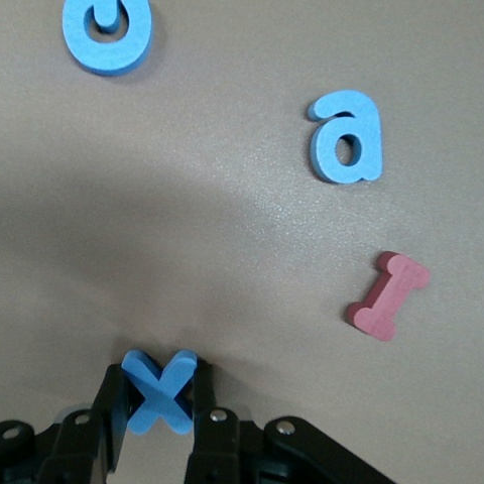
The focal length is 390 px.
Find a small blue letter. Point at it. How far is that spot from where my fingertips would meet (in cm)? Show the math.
Where the fingertips would meet: at (159, 385), depth: about 16.4 cm
Small blue letter: at (357, 123), depth: about 13.8 cm
Forward = object depth - fingertip depth = 13.8 - 16.4 = -2.6 cm
Right of the fingertips: about 7.2 cm
Down from the fingertips: about -10.3 cm
Total distance = sqrt(forward^2 + right^2 + down^2) = sqrt((-2.6)^2 + 7.2^2 + (-10.3)^2) = 12.8 cm
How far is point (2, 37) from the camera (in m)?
0.14
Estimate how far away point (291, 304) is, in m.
0.15
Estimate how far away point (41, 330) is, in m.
0.15
